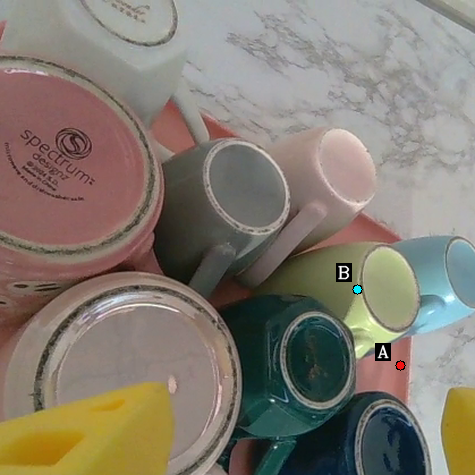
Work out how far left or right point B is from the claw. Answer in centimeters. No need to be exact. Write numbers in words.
Three centimetres to the right.

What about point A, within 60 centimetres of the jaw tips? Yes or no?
Yes.

